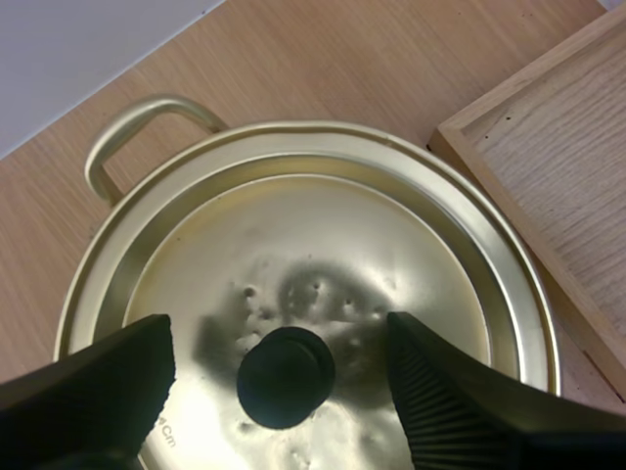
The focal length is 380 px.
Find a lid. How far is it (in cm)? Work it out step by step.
Location: (318, 227)
Edges: (67, 295), (543, 295)
Size in the image = 543 - 67 = 476 px
Real size ≈ 16.6 cm
Depth = focal length × real size / size in the image = 380 × 16.6 / 476 = 13.3 cm
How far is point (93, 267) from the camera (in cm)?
13.9
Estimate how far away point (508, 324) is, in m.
0.13
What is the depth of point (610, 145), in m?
0.19
